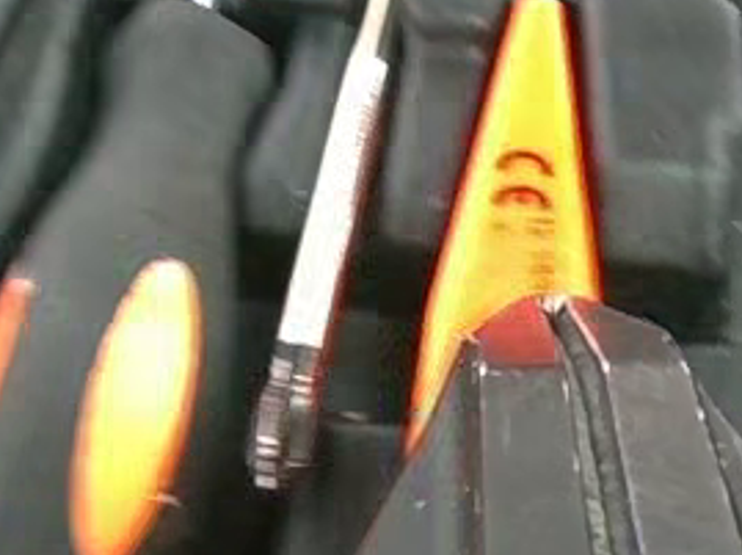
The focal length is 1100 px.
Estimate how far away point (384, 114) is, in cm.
12.6
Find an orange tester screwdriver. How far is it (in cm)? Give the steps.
Location: (517, 238)
Opposite edges: (464, 174), (592, 208)
Apparent span = √((592 - 464)² + (208 - 174)²) = 132 px
True span ≈ 1.4 cm
Depth = focal length · true span / apparent span = 1100 · 1.4 / 132 = 11.7 cm
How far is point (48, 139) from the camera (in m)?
0.12
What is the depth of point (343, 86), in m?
0.13
